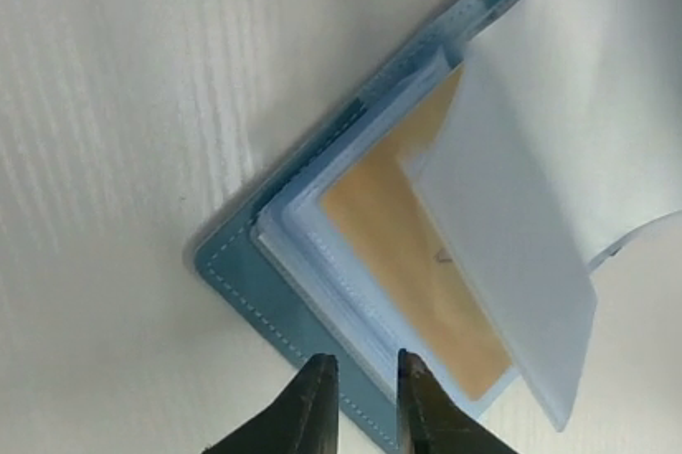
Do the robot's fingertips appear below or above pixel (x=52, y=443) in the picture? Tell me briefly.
The robot's fingertips appear above pixel (x=52, y=443) in the picture.
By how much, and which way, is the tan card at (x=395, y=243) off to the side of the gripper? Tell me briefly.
It comes to 0.7 centimetres right.
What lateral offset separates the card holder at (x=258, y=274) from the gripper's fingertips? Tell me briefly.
Best guess: 2.6 centimetres left.
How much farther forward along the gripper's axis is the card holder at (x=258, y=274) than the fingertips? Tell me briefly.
2.2 centimetres in the pointing direction.
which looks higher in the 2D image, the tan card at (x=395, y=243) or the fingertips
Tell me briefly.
The tan card at (x=395, y=243) is higher in the 2D image.
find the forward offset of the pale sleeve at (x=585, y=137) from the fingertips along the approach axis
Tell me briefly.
7.5 centimetres from the fingertips.
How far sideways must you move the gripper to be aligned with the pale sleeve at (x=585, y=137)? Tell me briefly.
Best guess: 6.4 centimetres right.
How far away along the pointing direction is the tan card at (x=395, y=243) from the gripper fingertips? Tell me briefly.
About 3.6 centimetres along the axis.
